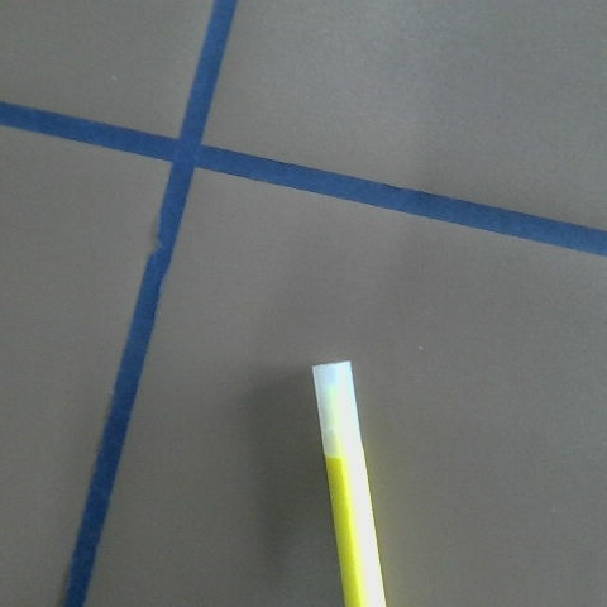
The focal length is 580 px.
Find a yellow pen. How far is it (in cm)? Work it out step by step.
Pixel: (363, 587)
Edge pixels: (330, 488), (368, 483)
Apparent span = sqrt((368 - 330)**2 + (488 - 483)**2) = 38 px
Physical span ~ 1.5 cm
Depth = focal length * physical span / apparent span = 580 * 1.5 / 38 = 22.9 cm
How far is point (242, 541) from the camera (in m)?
0.241
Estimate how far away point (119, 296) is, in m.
0.248
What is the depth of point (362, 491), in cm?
22.9
